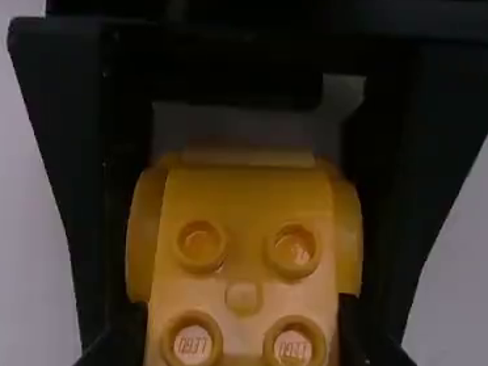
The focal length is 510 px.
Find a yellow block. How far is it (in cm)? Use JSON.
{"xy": [244, 243], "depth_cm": 9.1}
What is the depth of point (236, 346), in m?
0.083
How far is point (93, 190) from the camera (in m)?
0.100
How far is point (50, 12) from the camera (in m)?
0.104
